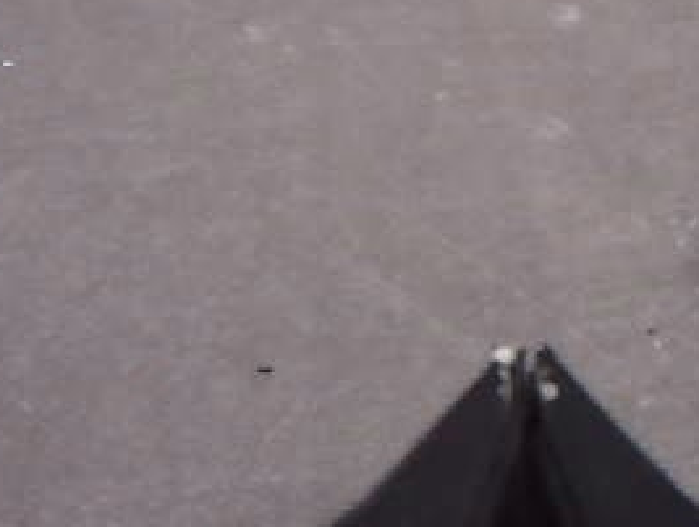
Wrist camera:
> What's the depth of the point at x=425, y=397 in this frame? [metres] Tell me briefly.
The distance between the lens and the point at x=425, y=397 is 0.298 m.
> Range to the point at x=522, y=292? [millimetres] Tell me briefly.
The point at x=522, y=292 is at a depth of 327 mm.
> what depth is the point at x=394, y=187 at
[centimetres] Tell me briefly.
The camera is separated from the point at x=394, y=187 by 37.2 cm.
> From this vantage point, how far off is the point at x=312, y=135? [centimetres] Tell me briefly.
The point at x=312, y=135 lies at roughly 39.9 cm from the camera.
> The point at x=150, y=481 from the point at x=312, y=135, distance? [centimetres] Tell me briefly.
Measured in 3D, the distance from the point at x=150, y=481 to the point at x=312, y=135 is 15.0 cm.
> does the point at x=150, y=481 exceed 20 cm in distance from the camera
Yes
